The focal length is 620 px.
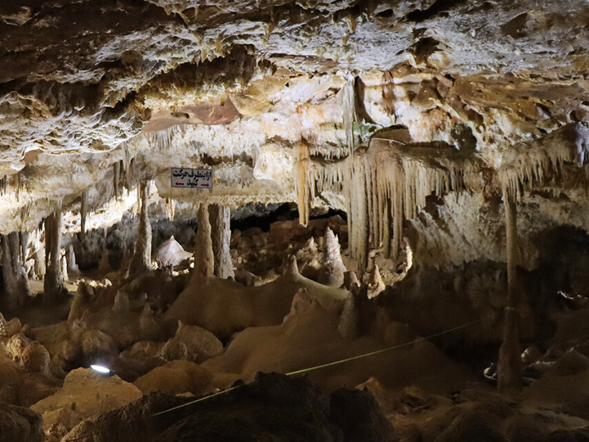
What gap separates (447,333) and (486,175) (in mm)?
2770

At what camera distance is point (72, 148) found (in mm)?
6520

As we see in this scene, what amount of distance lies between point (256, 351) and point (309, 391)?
5.16 m

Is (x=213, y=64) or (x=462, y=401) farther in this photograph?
(x=462, y=401)

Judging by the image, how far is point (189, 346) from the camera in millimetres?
9948

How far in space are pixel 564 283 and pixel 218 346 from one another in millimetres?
7208

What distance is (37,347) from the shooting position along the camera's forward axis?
893 centimetres

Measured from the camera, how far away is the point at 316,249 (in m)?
19.4

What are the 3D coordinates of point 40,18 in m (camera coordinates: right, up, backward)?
(-1.52, 1.21, -3.53)

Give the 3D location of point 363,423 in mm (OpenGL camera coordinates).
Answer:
(416, -1244, -3933)

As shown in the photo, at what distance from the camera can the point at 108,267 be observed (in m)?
19.7

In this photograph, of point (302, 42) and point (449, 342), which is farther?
point (449, 342)

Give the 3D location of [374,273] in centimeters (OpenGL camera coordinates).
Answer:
(143, -95, -1143)

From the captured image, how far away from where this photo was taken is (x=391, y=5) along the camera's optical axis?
13.4 ft

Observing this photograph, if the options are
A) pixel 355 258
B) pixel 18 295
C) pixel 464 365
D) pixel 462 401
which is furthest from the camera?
pixel 18 295

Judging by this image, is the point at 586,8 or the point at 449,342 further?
the point at 449,342

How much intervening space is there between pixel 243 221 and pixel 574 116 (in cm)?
1678

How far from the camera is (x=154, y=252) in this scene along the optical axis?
2052 centimetres

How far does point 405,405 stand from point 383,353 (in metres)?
1.55

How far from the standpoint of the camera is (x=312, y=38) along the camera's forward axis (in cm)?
470

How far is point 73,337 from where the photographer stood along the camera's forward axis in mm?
9898

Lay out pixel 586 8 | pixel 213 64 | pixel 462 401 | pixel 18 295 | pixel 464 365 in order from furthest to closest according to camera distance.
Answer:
pixel 18 295, pixel 464 365, pixel 462 401, pixel 213 64, pixel 586 8

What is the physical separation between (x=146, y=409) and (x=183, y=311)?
7769 millimetres
